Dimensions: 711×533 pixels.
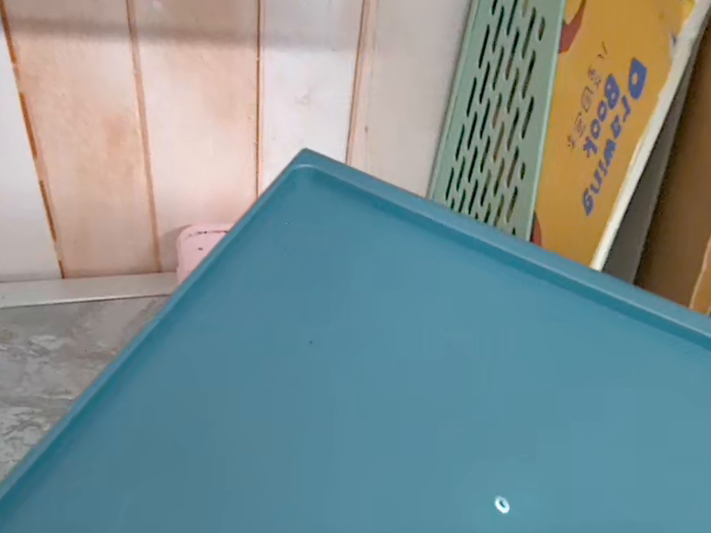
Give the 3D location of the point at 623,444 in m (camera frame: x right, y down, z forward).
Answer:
(0.071, 0.044, 0.172)

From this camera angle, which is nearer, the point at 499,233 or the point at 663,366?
the point at 663,366

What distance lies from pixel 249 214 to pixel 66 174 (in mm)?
311

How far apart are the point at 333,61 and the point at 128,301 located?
20.2 centimetres

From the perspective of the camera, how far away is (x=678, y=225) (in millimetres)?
304

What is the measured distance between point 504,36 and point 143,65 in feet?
0.716

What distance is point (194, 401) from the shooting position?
0.166 meters

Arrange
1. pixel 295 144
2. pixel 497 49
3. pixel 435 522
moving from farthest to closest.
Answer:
pixel 295 144 → pixel 497 49 → pixel 435 522

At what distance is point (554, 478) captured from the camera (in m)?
0.163

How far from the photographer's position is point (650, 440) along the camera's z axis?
17.4 cm

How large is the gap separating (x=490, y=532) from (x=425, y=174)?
0.415 metres

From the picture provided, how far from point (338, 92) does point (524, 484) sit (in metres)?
0.371

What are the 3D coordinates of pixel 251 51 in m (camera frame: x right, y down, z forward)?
(-0.062, -0.122, 0.463)

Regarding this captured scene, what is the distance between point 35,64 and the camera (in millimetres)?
438

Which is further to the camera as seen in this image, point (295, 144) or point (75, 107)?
point (295, 144)

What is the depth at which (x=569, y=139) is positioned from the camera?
0.359m

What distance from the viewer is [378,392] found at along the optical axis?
175mm

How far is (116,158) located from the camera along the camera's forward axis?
482 mm

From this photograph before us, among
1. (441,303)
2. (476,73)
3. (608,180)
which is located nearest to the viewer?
(441,303)

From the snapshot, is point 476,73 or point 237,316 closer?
point 237,316

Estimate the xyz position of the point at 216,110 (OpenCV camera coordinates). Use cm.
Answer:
(-8.7, -9.1, 47.8)

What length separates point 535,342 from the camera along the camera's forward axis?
193mm

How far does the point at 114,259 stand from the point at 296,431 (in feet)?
1.287
